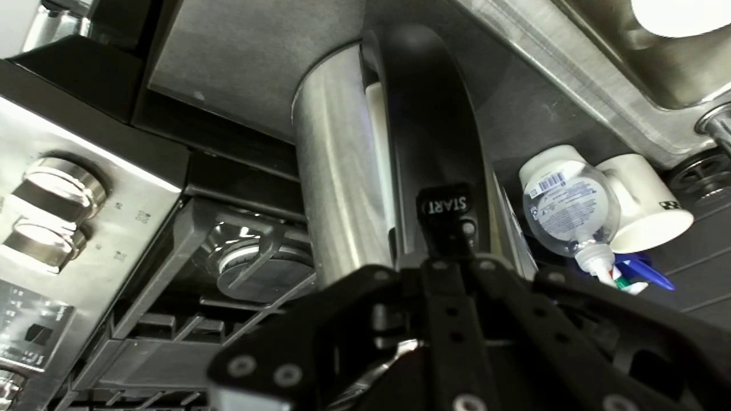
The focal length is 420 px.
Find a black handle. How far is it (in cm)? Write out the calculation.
Pixel: (437, 166)
Endpoints: (390, 148), (477, 132)
Span in the image = √((477 - 390)² + (148 - 132)²) = 88 px
Physical span ≈ 3.8 cm
Depth = focal length · physical span / span in the image = 420 · 3.8 / 88 = 18.1 cm
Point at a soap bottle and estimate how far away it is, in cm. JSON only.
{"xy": [569, 198], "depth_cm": 42.4}
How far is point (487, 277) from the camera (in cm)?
12.3
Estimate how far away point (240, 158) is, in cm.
35.5
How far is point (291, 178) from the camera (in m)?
0.382
